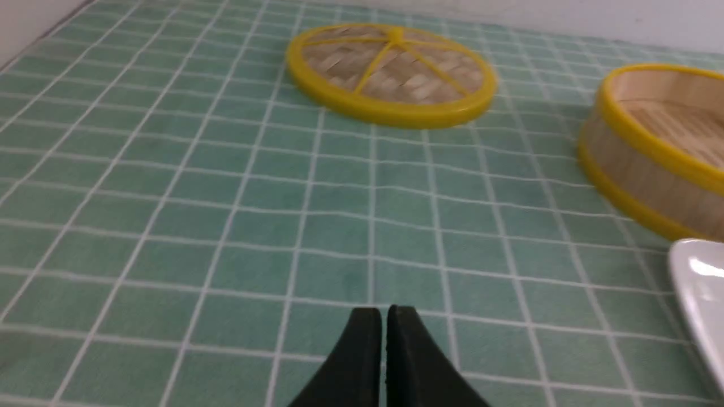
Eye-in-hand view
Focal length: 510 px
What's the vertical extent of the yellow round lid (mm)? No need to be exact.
It's 37 mm tall.

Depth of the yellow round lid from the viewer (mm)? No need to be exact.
499 mm.

